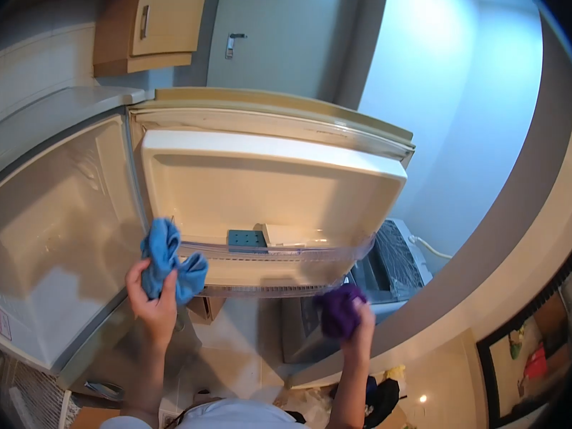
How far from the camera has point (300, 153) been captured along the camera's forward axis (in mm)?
319

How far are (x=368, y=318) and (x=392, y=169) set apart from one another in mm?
268

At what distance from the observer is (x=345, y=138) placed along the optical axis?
341mm

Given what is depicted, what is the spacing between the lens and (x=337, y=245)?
1.658 ft

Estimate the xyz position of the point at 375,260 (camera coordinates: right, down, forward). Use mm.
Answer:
(368, 186, 831)

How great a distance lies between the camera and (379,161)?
35.7cm

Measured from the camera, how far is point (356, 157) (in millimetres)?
343

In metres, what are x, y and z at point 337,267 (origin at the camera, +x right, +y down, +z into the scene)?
(0.145, 0.147, 0.589)

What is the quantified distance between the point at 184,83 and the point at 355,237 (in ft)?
3.697

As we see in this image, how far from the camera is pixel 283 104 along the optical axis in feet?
1.019

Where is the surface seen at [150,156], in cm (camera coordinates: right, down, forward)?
(-18.1, -7.8, 24.7)

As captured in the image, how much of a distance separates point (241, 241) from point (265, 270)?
0.541ft

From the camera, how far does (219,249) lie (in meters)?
0.390

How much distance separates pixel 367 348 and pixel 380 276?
1.608ft

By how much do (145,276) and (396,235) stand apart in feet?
3.214

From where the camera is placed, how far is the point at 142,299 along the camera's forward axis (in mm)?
224

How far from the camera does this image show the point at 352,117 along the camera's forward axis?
0.350m
